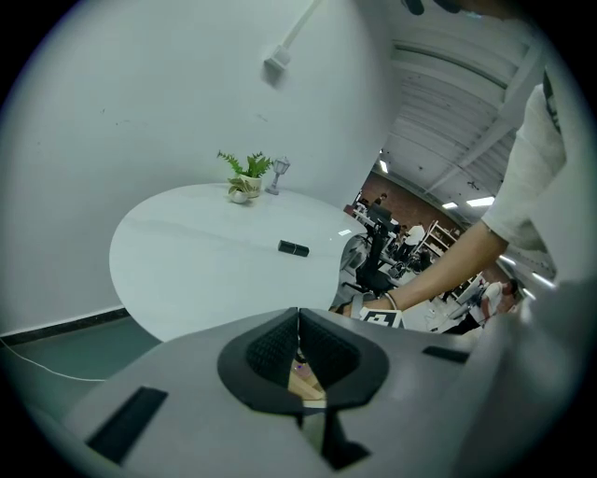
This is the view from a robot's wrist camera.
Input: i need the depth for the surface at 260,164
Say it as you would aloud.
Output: Fifty centimetres.
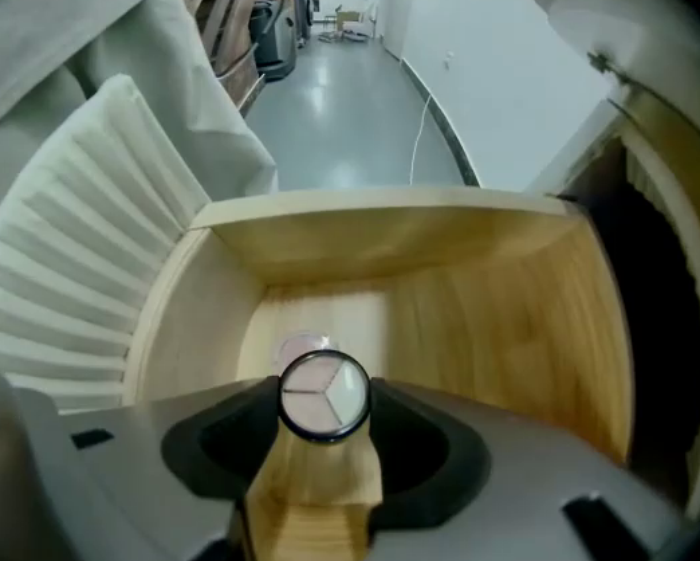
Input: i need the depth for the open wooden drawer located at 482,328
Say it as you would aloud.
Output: Seventeen centimetres.
